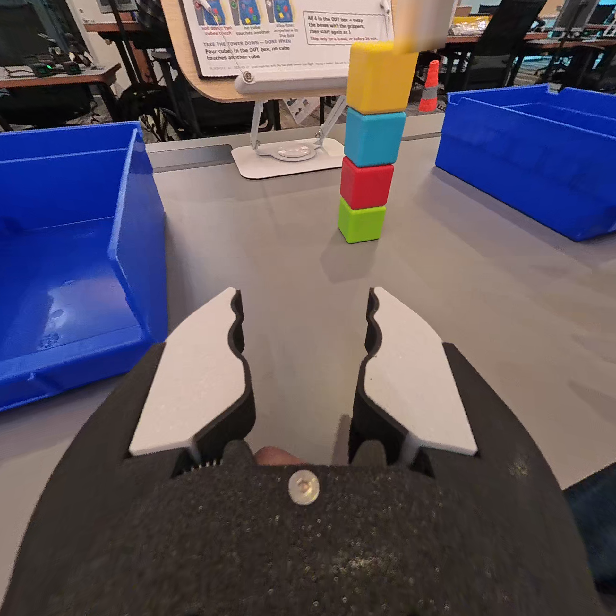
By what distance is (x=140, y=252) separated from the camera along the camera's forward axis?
0.604 feet

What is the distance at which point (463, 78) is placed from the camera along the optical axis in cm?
230.3

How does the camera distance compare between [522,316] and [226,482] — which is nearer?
[226,482]

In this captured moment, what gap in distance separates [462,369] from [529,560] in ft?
0.143

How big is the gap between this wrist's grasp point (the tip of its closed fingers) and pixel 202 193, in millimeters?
351

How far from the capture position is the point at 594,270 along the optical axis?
27.4 centimetres

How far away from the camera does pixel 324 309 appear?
0.792 feet

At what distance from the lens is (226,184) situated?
1.402 ft

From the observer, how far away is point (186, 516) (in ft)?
0.148

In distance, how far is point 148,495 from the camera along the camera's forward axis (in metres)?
0.051

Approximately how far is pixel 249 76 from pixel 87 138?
0.672ft

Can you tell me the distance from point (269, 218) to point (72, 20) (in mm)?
5952

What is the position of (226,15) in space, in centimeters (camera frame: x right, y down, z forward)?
(-9.8, -35.2, 31.0)

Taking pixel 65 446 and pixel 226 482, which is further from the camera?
pixel 65 446

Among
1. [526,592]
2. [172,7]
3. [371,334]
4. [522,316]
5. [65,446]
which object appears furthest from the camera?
[172,7]

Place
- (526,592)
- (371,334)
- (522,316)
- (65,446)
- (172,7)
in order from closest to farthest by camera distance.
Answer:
(526,592), (371,334), (65,446), (522,316), (172,7)

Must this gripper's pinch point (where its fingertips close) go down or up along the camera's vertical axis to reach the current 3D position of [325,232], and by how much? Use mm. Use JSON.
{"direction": "up", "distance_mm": 87}

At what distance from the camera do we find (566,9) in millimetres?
2143

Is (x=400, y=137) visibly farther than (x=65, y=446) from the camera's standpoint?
Yes

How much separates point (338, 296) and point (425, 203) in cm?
23.7

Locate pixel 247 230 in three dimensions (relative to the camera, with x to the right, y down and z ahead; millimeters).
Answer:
(-78, -100, 333)

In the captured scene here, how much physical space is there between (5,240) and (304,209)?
1.222 ft

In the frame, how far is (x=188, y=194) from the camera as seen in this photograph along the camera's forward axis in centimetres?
40.4

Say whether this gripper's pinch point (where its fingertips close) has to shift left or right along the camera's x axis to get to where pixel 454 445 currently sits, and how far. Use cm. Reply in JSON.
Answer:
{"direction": "right", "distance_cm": 3.5}

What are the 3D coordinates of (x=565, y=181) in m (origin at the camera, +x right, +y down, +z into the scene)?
(0.296, -0.146, 0.297)

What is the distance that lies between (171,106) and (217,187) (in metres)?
2.020

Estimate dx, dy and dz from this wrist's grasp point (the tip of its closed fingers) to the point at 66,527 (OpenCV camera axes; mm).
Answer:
(-43, 49, -96)
